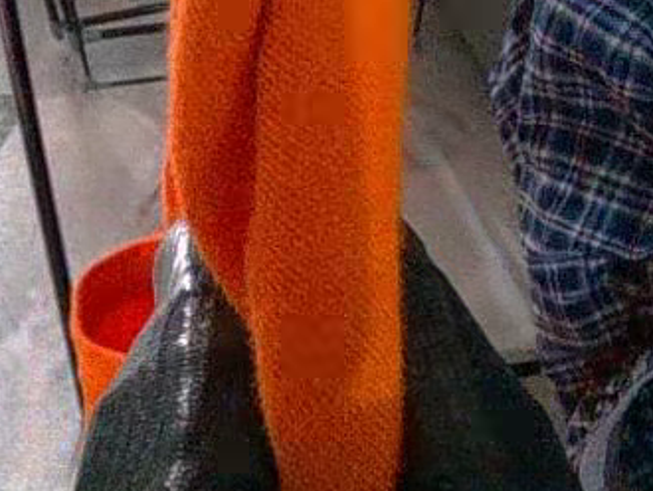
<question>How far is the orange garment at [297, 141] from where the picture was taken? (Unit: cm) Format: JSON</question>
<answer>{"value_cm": 5.6}</answer>
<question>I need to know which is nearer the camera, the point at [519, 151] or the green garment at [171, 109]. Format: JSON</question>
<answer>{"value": null}</answer>
